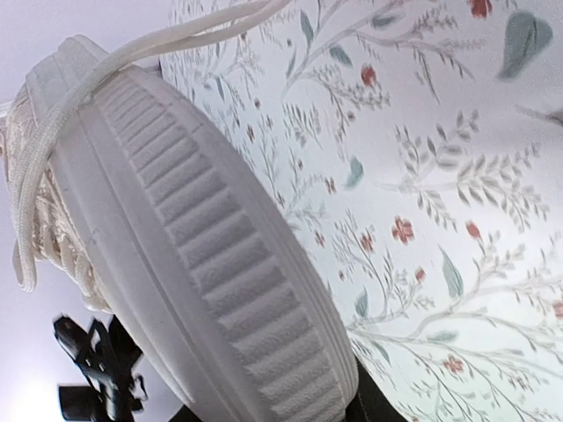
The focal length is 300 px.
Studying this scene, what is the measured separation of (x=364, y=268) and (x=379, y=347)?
73mm

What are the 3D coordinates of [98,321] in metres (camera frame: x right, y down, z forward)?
(-0.238, 0.144, 0.318)

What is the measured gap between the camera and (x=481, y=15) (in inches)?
3.48

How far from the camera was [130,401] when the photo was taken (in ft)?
1.19

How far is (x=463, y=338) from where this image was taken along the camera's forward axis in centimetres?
14.4

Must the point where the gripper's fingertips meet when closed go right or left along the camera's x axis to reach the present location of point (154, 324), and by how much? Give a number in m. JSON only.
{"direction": "left", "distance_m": 0.026}

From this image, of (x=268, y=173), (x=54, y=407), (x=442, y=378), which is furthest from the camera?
(x=54, y=407)

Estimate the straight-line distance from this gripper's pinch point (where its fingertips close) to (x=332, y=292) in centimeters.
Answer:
17.2

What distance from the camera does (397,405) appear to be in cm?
21.3

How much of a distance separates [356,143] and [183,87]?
42.1 centimetres

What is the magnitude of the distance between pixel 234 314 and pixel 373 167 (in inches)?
5.71

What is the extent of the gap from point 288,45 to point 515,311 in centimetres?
23.0

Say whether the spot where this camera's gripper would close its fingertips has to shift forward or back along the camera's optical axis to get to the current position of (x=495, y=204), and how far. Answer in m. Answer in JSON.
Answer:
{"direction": "forward", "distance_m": 0.020}

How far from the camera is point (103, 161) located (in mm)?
62

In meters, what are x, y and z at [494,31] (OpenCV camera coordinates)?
(0.087, -0.073, 0.087)

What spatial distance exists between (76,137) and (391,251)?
0.18m

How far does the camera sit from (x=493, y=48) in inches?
3.58

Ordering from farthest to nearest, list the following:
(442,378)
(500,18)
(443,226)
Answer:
(442,378) → (443,226) → (500,18)

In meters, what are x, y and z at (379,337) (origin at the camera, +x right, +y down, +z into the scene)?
(0.077, 0.101, 0.215)

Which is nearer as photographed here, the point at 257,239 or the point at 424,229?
the point at 257,239

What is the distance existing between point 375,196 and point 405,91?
0.226ft

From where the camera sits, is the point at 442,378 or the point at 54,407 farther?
the point at 54,407

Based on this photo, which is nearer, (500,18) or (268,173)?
(500,18)

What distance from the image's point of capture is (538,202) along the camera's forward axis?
0.09 metres

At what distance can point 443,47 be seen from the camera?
0.11 m

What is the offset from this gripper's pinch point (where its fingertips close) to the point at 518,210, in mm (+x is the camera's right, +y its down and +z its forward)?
(102, -52, 10)

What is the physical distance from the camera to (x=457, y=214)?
13.3 cm
